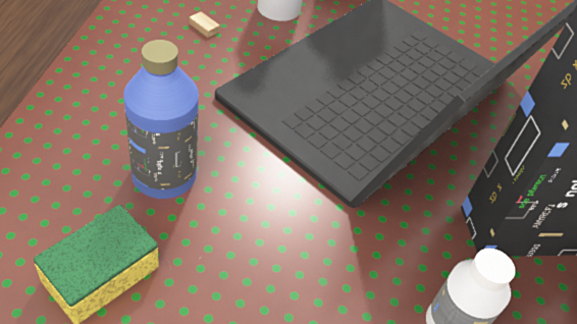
From where the camera is, is the block at (204,24) the more distant one compared to the bottle at (162,123)? Answer yes or no.
=> yes
What's the depth to the sponge at (97,263) (mm)? Use a full sentence.
=> The distance from the camera to the sponge at (97,263) is 499 millimetres.
i need the depth for the laptop at (369,94)
(Unit: mm) Use a full sentence.
=> The scene depth at the laptop at (369,94) is 719 millimetres.
Is the camera closer to the point at (423,32) than to the point at (18,114)? Answer yes or no.
=> no
If I'm looking through this camera, how far away is the point at (167,77) (mm)? Use a full sentence.
=> In this image, the depth of the point at (167,77) is roughly 504 millimetres.
